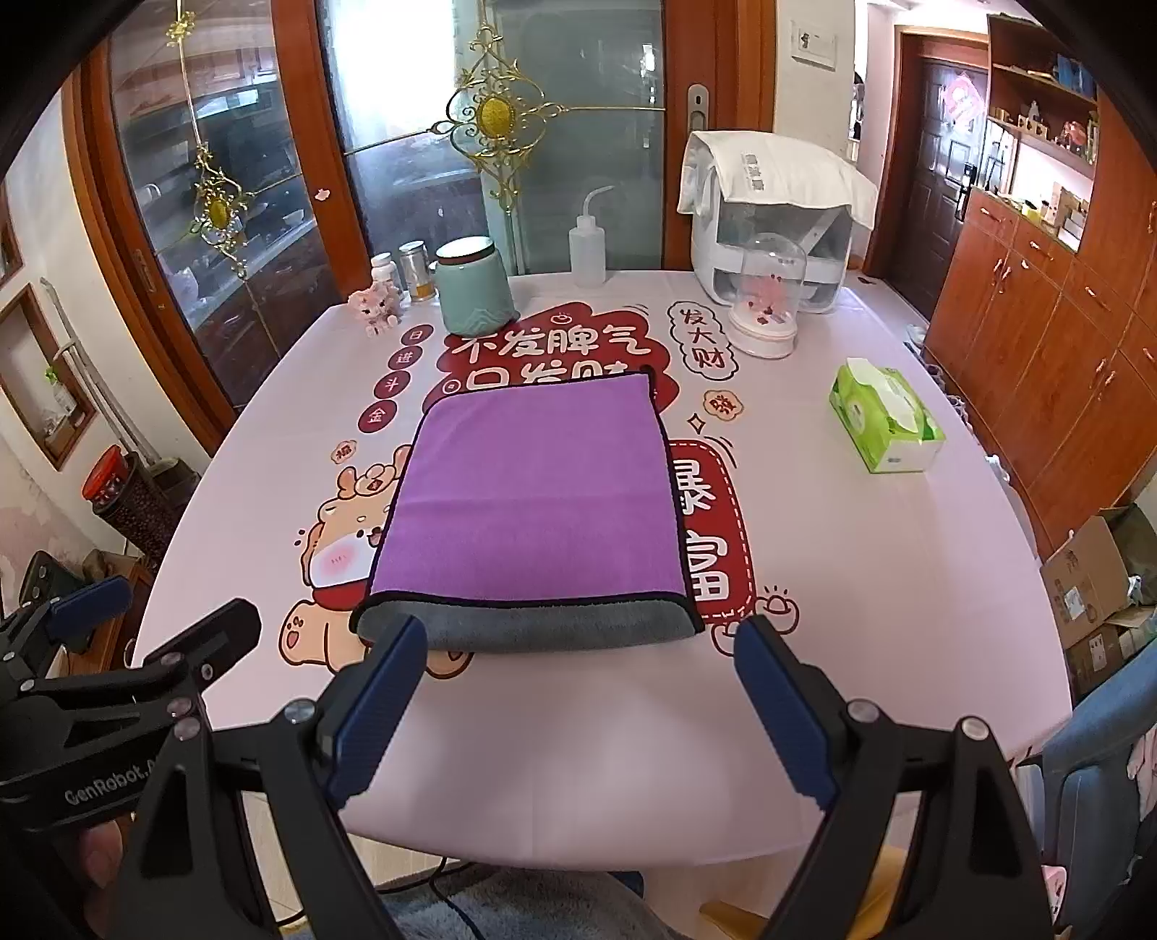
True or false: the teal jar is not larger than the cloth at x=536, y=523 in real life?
true

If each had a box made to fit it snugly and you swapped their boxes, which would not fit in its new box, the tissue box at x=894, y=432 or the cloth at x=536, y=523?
the cloth

